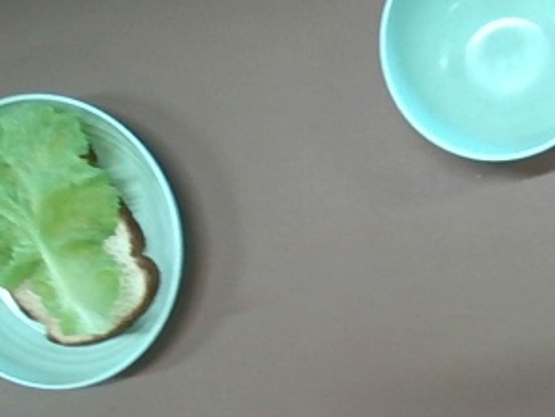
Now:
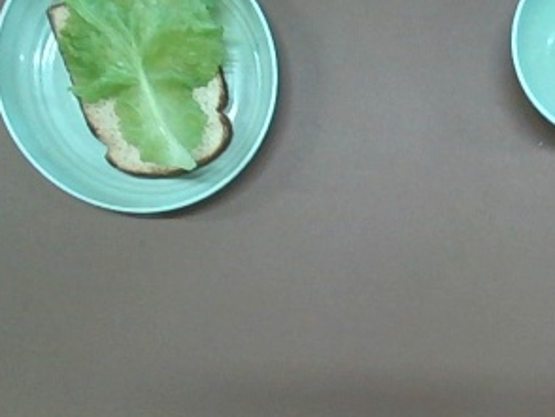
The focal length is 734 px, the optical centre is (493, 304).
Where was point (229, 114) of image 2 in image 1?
[149, 253]
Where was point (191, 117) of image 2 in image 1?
[104, 273]
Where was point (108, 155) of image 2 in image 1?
[50, 334]
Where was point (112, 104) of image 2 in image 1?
[29, 285]
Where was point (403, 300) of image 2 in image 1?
[383, 397]
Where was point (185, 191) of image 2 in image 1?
[132, 345]
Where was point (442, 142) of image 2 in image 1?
[371, 210]
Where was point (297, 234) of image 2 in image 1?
[254, 357]
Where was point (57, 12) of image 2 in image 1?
out of view
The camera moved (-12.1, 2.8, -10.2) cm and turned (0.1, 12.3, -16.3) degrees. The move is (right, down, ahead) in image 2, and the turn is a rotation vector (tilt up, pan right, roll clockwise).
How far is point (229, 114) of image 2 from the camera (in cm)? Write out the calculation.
Same point in image 1: (149, 253)
Lens distortion: small
With the camera's turn undone = (149, 253) rotated by (-0.1, -12.3, 16.3) degrees = (-32, 116)
Parallax in x = -32 - 229 = -261 px
Pixels from centre = -32 - 493 = -525 px
Depth = (focal length × move right - pixels from centre × move ahead) / parallax = (734 × (-12.1) - (-525) × (-10.2)) / (-261) = (-8881.4 - 5355) / (-261) = -14236.4 / (-261) = 54.5 cm
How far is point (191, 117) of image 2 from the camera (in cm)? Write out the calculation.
Same point in image 1: (104, 273)
Lens distortion: small
With the camera's turn undone = (104, 273) rotated by (-0.1, -12.3, 16.3) degrees = (-95, 121)
Parallax in x = -95 - 191 = -286 px
Pixels from centre = -95 - 493 = -588 px
Depth = (focal length × move right - pixels from centre × move ahead) / parallax = (734 × (-12.1) - (-588) × (-10.2)) / (-286) = (-8881.4 - 5997.6) / (-286) = -14879 / (-286) = 52.0 cm
